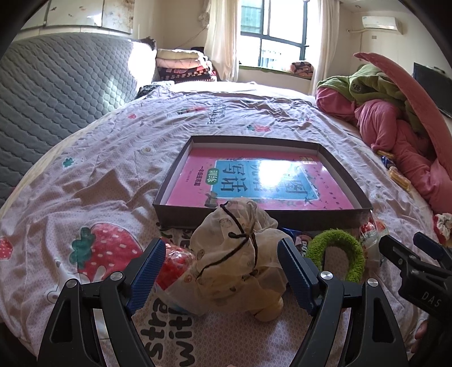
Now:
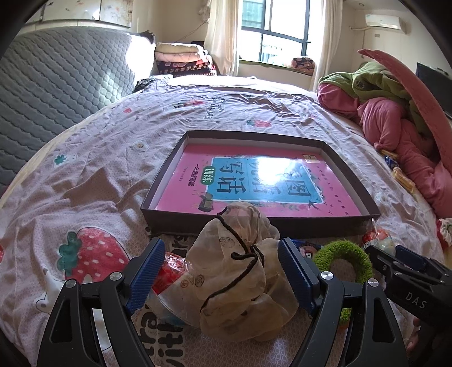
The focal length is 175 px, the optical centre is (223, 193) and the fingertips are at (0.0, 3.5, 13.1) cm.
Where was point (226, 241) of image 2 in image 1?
[225, 222]
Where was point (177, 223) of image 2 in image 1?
[186, 218]
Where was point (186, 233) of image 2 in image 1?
[194, 227]
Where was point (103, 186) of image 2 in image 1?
[113, 186]
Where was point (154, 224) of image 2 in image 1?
[164, 219]
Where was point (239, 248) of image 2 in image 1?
[236, 229]
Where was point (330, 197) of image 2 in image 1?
[325, 194]
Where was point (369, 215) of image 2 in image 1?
[362, 209]
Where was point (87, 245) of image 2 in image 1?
[101, 239]
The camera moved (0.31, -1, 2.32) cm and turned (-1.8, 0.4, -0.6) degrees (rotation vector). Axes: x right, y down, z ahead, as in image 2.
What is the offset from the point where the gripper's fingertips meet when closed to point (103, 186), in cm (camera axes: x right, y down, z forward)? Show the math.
In image 1: (113, 186)
Lens distortion: too large to triangulate
Depth by eye ≈ 23.1 cm
Right of the camera ≈ -19.1 cm
Down from the camera ≈ -1.2 cm
From the fingertips = (right, down, depth) − fingertips = (-19.1, -1.2, 23.1) − (0.0, 3.5, 13.1) = (-19.1, -4.7, 10.0) cm
If I closed now, would that point be between the fingertips? no
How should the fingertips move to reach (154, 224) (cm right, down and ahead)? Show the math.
In image 1: (164, 219)
Lens distortion: too large to triangulate
Depth by eye ≈ 17.8 cm
Right of the camera ≈ -7.5 cm
Down from the camera ≈ 3.4 cm
From the fingertips = (right, down, depth) − fingertips = (-7.5, 3.4, 17.8) − (0.0, 3.5, 13.1) = (-7.5, -0.1, 4.7) cm
If I closed now, would that point be between the fingertips? no
